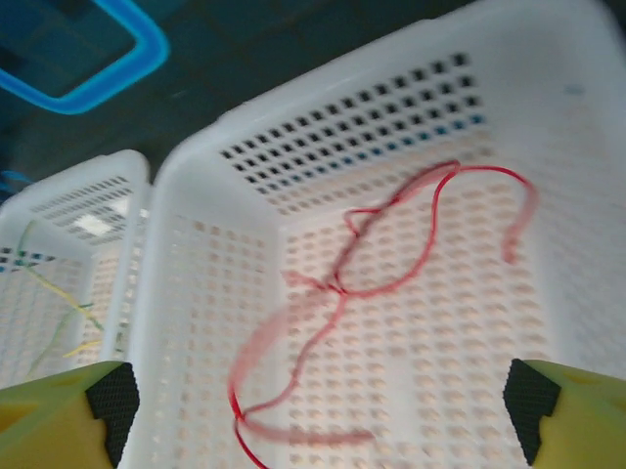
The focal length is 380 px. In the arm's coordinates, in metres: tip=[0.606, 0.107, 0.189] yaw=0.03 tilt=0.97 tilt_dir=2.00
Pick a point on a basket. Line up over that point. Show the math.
Basket: pixel (512, 85)
Spot straight below the gripper: (459, 391)
Gap right in the picture ≈ 0.062 m
Gap up in the picture ≈ 0.141 m
Picture right, in the arm's axes = (cos(yaw), sin(yaw)) = (cos(0.03), sin(0.03)) = (1.000, 0.030)
Picture up, in the arm's axes = (-sin(yaw), cos(yaw)) = (-0.030, 1.000)
Move = gap right × picture right + gap up × picture up = 0.062 × (1.000, 0.030) + 0.141 × (-0.030, 1.000) = (0.058, 0.143) m
Target = tip + move = (0.606, 0.107) + (0.058, 0.143) = (0.664, 0.250) m
Length of the move = √(0.058² + 0.143²) = 0.154 m
Lined up before the move (within 0.02 m)? 0.154 ≥ 0.02, so no
